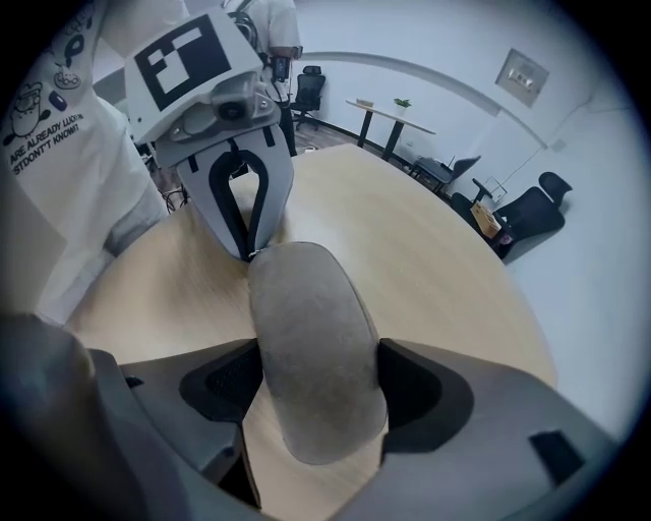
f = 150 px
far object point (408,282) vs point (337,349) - Point (408,282)
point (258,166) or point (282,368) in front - Point (282,368)
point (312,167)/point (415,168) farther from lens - Point (415,168)
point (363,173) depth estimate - 27 cm
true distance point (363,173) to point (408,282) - 23 cm
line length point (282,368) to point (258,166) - 14 cm
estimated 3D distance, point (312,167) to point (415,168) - 180 cm
